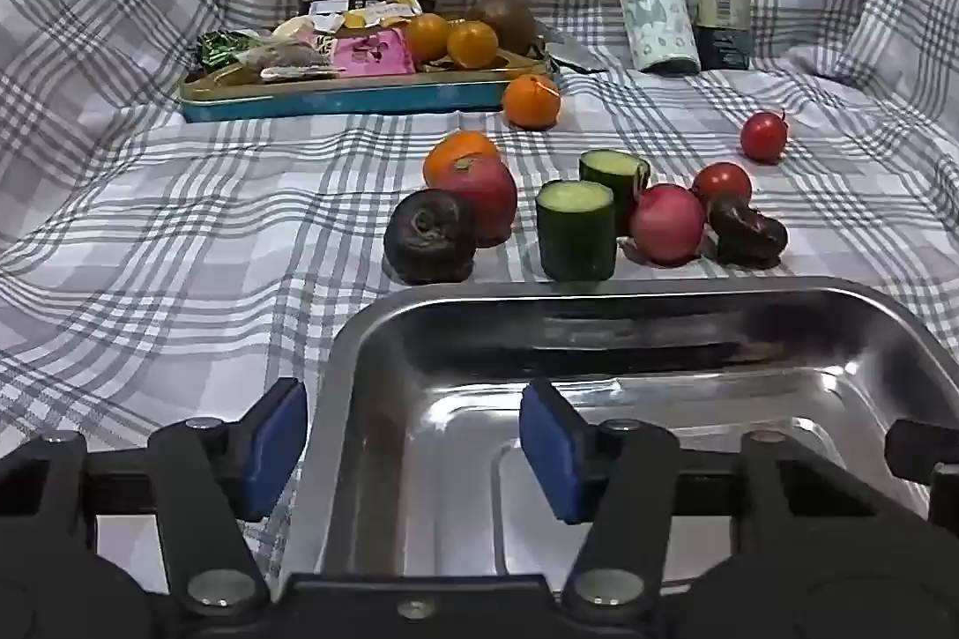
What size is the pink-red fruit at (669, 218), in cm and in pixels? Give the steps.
Real size ≈ 4.0 cm
Edges: (656, 266), (679, 186)
Size in the image = √((679 − 656)² + (266 − 186)²) = 83 px
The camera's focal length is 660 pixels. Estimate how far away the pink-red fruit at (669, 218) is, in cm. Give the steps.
Distance from the camera = focal length × real size ÷ size in the image = 660 × 4.0 ÷ 83 = 31.8 cm
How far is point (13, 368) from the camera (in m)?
0.183
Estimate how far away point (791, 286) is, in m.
0.260
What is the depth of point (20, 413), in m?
0.163
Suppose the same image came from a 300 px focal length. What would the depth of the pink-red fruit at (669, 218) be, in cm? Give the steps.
Distance from the camera = focal length × real size ÷ size in the image = 300 × 4.0 ÷ 83 = 14.5 cm
